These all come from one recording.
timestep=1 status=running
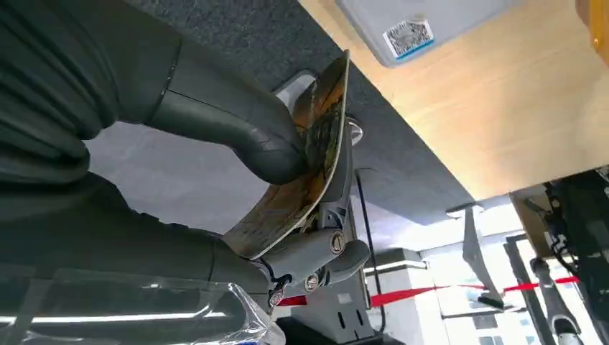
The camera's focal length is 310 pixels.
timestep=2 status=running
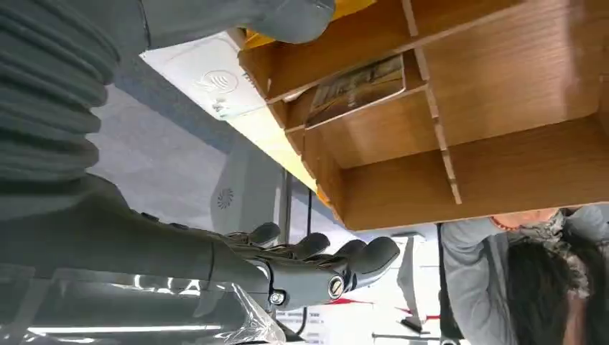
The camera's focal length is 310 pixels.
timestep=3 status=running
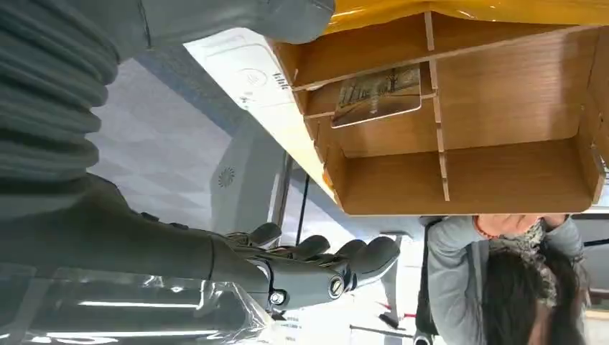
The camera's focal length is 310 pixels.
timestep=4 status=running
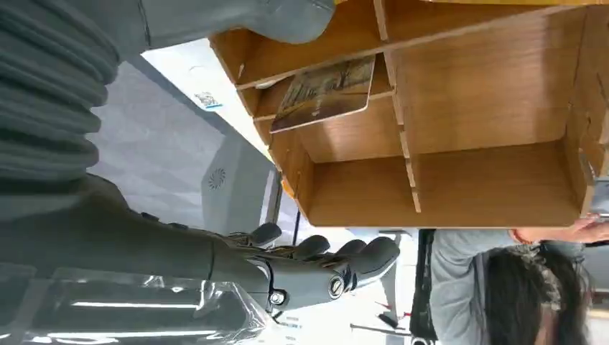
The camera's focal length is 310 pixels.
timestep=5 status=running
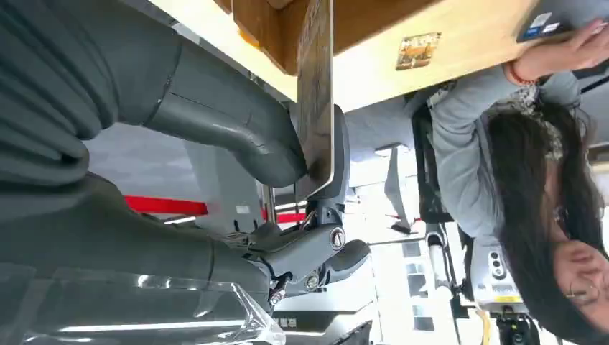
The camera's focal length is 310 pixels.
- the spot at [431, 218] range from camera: 92 centimeters.
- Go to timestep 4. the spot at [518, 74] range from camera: 20 centimeters.
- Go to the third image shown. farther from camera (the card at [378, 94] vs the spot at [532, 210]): The spot at [532, 210].
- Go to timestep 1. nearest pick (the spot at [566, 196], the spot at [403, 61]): The spot at [403, 61].
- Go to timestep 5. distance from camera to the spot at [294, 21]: 25 centimeters.
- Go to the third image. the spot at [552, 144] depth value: 26 centimeters.
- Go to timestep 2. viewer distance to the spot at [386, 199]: 27 centimeters.
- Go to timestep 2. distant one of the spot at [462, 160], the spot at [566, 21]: The spot at [462, 160].
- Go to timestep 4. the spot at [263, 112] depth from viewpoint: 22 centimeters.
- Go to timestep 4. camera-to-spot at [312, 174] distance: 31 centimeters.
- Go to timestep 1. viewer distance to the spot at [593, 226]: 71 centimeters.
